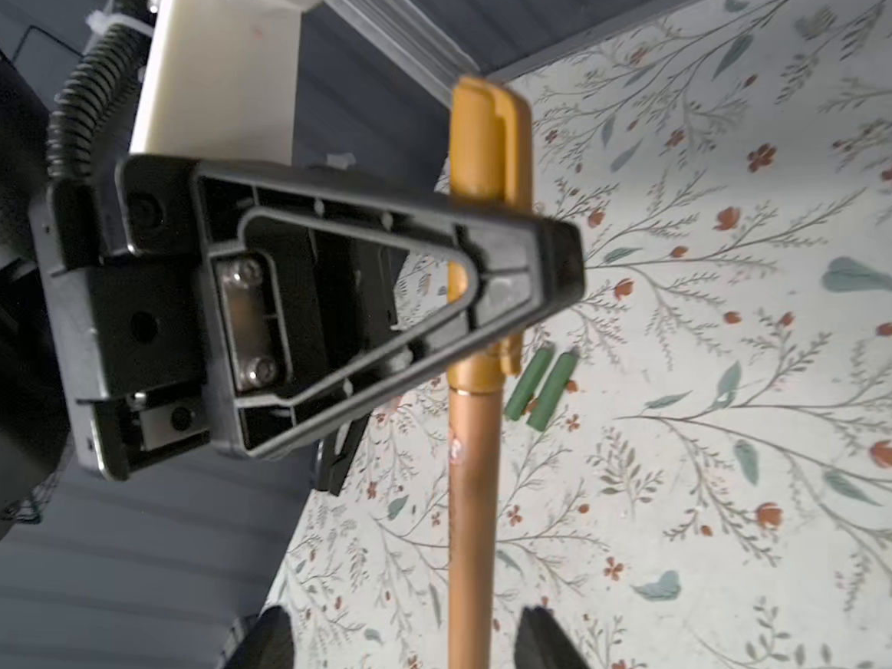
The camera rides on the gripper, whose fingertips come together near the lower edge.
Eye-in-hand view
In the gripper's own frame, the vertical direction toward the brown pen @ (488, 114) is up.
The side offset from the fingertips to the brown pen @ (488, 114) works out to 13 mm to the right.
